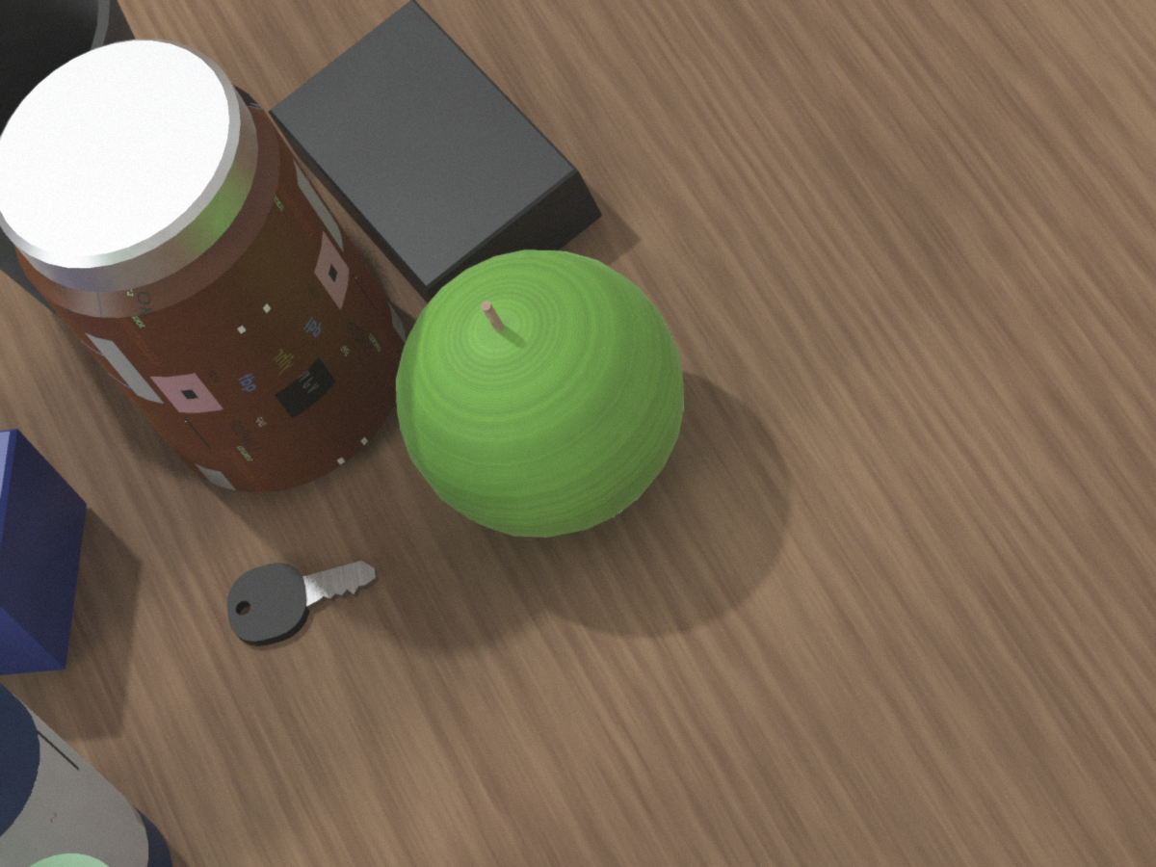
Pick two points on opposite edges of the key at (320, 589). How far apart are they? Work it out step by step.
Physical size ~ 4.0 cm
Endpoints: (228, 616), (377, 573)
Size in the image = sqrt((377 - 228)**2 + (616 - 573)**2) = 155 px
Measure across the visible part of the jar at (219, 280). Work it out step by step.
Physical size ~ 12.5 cm
Endpoints: (46, 77), (361, 448)
Size in the image = sqrt((361 - 46)**2 + (448 - 77)**2) = 487 px
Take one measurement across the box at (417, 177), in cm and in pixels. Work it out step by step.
Physical size ~ 5.1 cm
Endpoints: (361, 228), (508, 98)
Size in the image = sqrt((508 - 361)**2 + (228 - 98)**2) = 196 px
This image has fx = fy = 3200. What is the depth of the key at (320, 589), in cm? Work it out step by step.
Depth = focal length * physical size / size in the image = 3200 * 4.0 / 155 = 82.6 cm
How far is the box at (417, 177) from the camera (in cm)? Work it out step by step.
Depth = focal length * physical size / size in the image = 3200 * 5.1 / 196 = 83.3 cm
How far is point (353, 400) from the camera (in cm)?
79.9
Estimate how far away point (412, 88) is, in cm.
84.0
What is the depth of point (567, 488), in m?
0.748
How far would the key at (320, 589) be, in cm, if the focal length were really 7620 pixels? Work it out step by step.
Depth = focal length * physical size / size in the image = 7620 * 4.0 / 155 = 196.6 cm
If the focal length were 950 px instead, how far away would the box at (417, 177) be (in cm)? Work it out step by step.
Depth = focal length * physical size / size in the image = 950 * 5.1 / 196 = 24.7 cm
